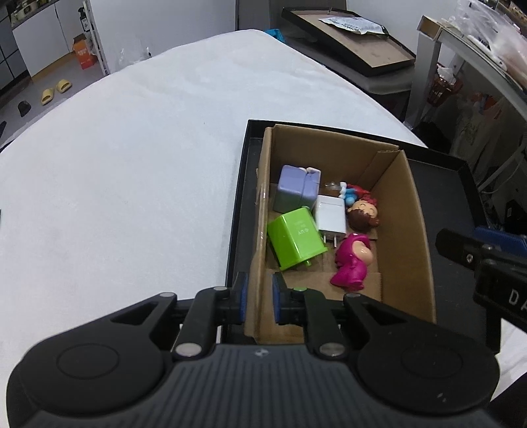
**Question:** Which direction, right or left, would a robot push the cardboard box at (399,280) to get it to the green plastic block at (295,238)?
**Answer:** left

**Question:** which way does the pink dress at (352,272) need to move to get to the black tray at (447,191)? left or right?
**Answer:** right

**Question:** Relative to the photo, should the cardboard box at (399,280) be pushed down or up so it arrives at the black tray at (447,191)?
**Answer:** up

**Question:** Tell me whether the black tray at (447,191) has to head closer to the camera or farther from the camera to reach the pink dress at (352,272).
**Answer:** closer

